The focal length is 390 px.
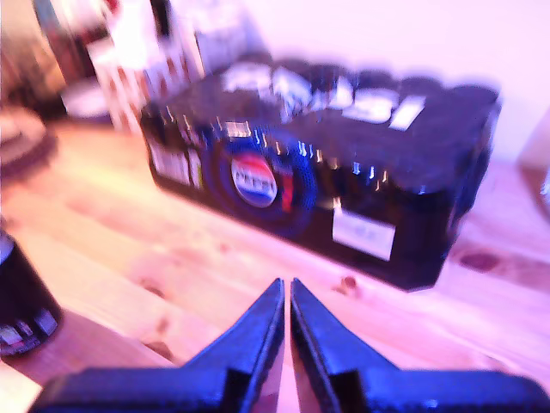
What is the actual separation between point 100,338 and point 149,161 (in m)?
0.24

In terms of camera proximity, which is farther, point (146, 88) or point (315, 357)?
point (146, 88)

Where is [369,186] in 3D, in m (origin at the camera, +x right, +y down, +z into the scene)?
(0.079, -0.020, 0.347)

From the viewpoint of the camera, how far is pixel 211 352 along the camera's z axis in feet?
0.27

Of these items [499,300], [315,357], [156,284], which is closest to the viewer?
[315,357]

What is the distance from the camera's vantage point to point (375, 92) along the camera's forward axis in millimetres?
475

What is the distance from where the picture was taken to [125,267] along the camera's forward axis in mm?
440

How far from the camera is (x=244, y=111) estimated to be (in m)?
0.46

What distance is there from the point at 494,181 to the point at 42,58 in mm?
855

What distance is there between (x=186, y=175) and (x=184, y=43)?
0.27 m

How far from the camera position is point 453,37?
1.634ft

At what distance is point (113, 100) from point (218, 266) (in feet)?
1.30

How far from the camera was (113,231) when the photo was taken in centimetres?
48.7

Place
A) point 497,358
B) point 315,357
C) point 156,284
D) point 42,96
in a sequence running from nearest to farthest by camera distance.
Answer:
point 315,357
point 497,358
point 156,284
point 42,96

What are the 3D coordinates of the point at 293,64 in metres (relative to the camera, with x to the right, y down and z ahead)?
(0.018, -0.211, 0.570)

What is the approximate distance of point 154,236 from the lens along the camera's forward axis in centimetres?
47.7

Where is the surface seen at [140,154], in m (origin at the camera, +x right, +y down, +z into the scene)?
(-0.228, -0.088, 0.632)

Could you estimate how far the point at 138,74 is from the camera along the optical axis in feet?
1.94

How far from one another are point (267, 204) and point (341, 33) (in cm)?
30.4

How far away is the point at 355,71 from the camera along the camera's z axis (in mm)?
530

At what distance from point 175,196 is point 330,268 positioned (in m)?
0.24

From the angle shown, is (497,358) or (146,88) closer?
(497,358)

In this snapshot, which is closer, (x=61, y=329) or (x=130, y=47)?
(x=61, y=329)
